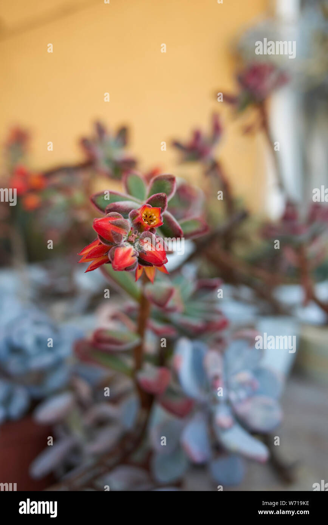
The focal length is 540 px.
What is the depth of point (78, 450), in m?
0.432
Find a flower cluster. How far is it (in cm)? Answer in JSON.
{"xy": [136, 226], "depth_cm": 23.4}
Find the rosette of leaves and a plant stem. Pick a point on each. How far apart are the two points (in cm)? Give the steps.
Rosette of leaves: at (220, 410), depth ≈ 34.0 cm
Plant stem: at (141, 346), depth ≈ 34.6 cm
Offset in the image plane ≈ 6.4 cm
Depth offset = 34.6 − 34.0 = 0.6 cm
Total distance = √(offset in the image plane² + depth offset²) = √(6.4² + 0.6²) = 6.4 cm
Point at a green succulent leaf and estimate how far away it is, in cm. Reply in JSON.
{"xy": [109, 199], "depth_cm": 25.7}
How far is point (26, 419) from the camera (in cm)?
41.7
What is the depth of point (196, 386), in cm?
34.8
